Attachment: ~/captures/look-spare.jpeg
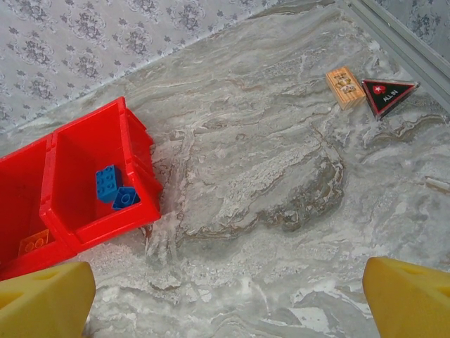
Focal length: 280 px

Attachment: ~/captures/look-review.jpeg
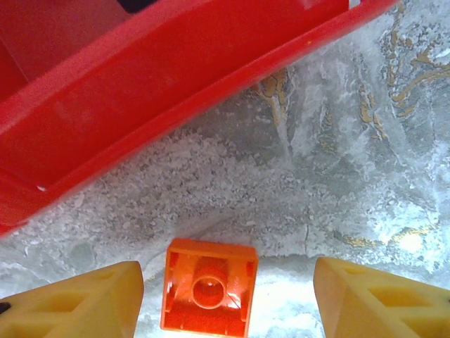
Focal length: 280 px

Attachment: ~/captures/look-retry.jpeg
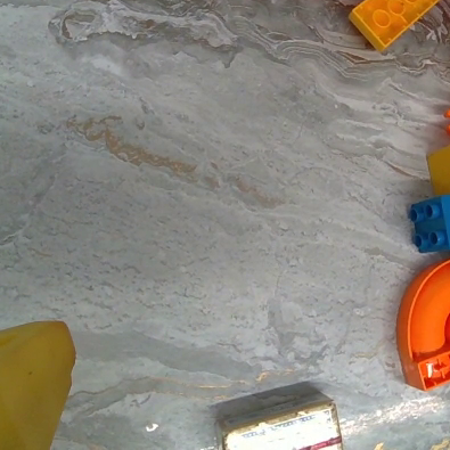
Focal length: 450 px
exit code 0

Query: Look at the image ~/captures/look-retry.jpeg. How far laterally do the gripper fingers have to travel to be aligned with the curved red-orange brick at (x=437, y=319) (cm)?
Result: Roughly 8.6 centimeters right.
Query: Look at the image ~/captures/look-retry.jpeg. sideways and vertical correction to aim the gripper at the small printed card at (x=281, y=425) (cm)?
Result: Move 0.6 centimeters left and 13.2 centimeters down.
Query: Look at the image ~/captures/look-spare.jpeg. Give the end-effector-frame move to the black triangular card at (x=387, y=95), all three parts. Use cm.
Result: To get to the black triangular card at (x=387, y=95): 19.9 centimeters right, 1.1 centimeters up and 27.2 centimeters forward.
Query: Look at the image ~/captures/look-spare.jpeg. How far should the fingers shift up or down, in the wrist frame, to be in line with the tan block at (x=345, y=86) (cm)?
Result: Just 1.8 centimeters up.
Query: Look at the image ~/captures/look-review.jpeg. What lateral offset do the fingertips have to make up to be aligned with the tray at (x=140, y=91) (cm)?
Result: Best guess: 2.0 centimeters left.
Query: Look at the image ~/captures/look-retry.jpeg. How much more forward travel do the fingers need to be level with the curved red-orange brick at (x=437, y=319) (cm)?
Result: Approx. 13.4 centimeters.
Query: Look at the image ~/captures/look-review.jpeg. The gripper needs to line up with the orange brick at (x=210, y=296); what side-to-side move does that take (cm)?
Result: For the orange brick at (x=210, y=296): 0.7 centimeters left.
